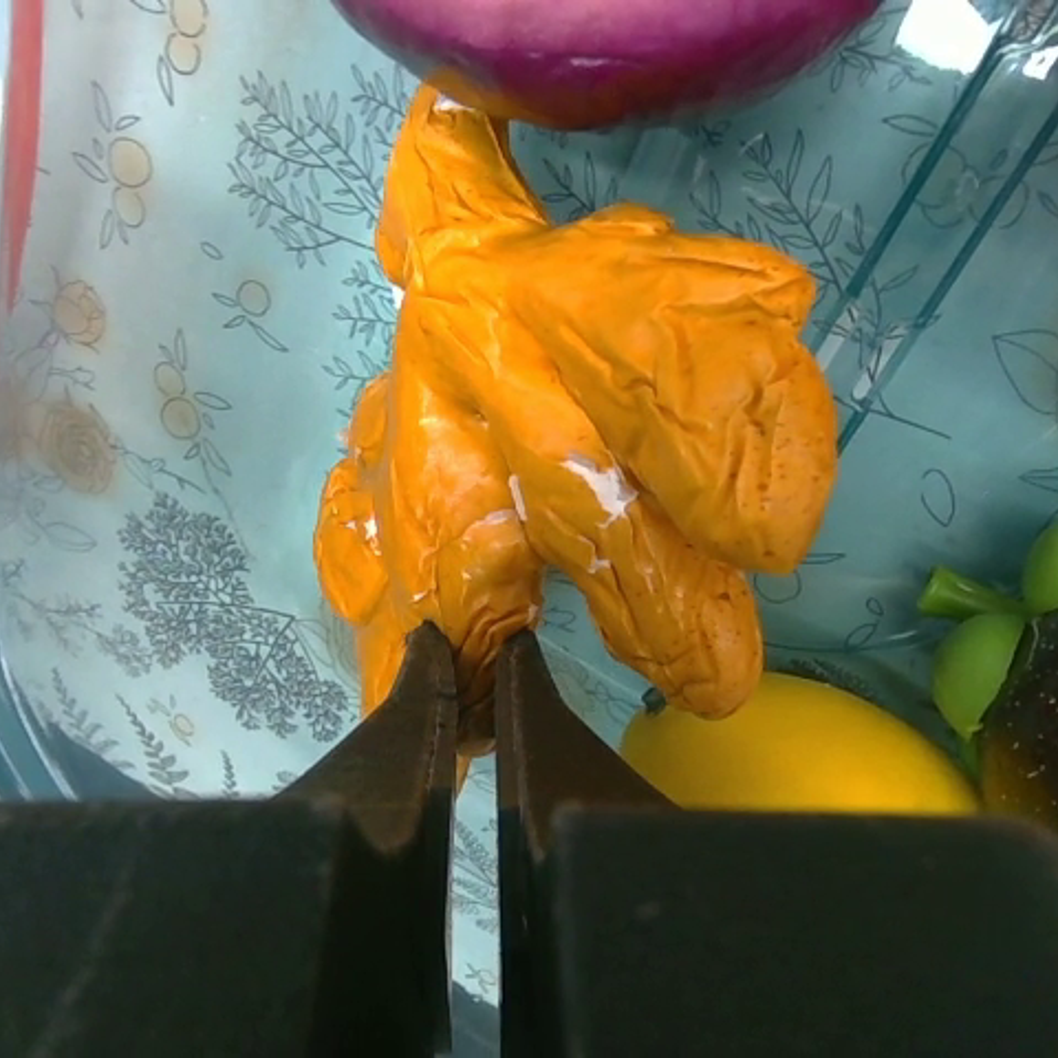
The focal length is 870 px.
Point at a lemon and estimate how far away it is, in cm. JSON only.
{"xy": [805, 748], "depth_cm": 13.6}
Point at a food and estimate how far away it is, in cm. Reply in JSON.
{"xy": [569, 65], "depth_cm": 9.1}
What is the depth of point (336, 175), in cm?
17.9
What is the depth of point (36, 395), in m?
0.241
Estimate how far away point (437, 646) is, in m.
0.132
